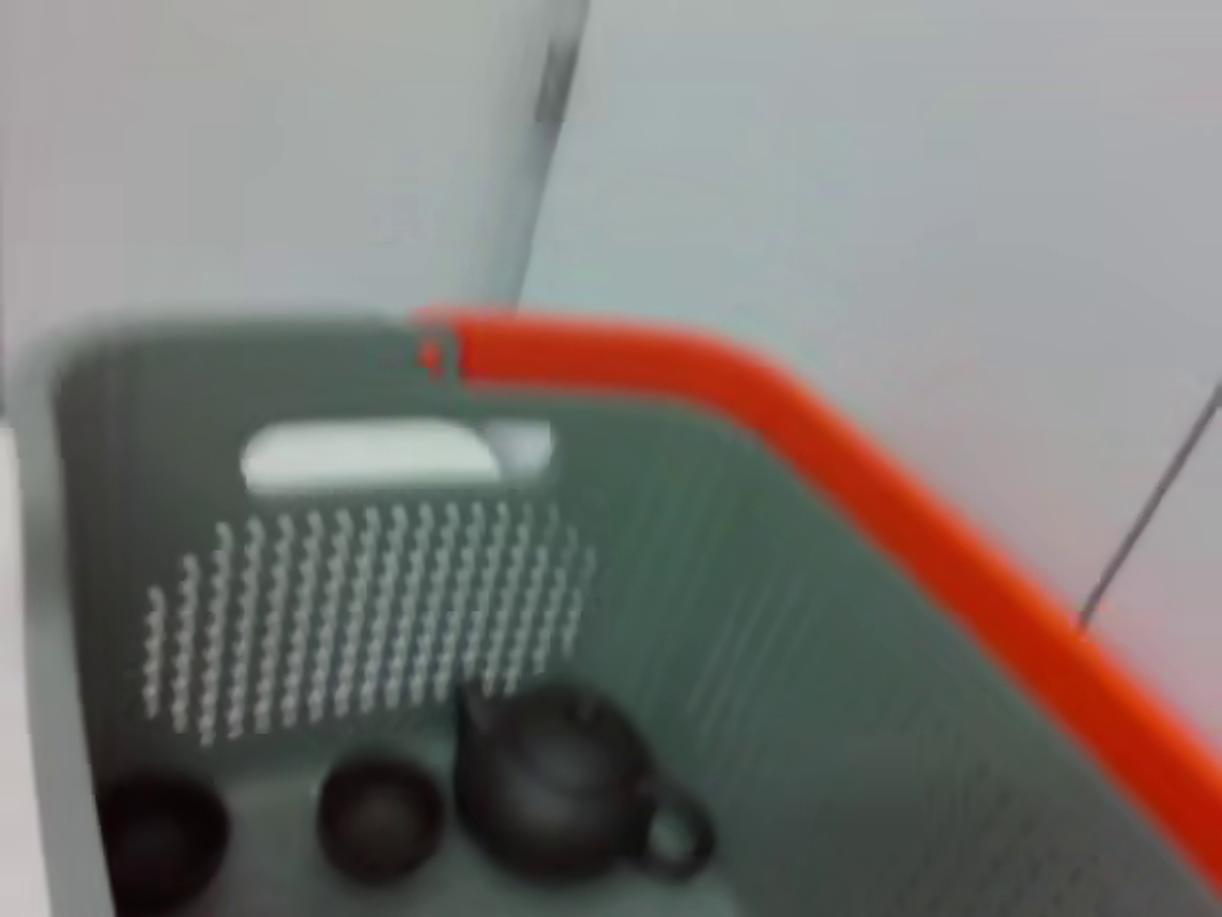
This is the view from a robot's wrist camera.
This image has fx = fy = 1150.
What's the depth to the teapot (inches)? ~16.6 in
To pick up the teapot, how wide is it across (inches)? ~3.2 in
